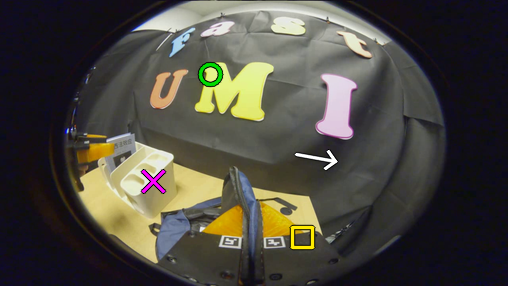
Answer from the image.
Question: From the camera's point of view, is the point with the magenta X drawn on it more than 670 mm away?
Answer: Nope

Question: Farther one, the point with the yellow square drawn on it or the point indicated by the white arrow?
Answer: point indicated by the white arrow

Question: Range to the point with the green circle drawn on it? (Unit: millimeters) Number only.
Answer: 503

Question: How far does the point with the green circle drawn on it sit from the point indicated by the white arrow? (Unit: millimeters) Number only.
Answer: 729

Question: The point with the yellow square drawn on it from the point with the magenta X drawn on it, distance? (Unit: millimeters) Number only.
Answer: 404

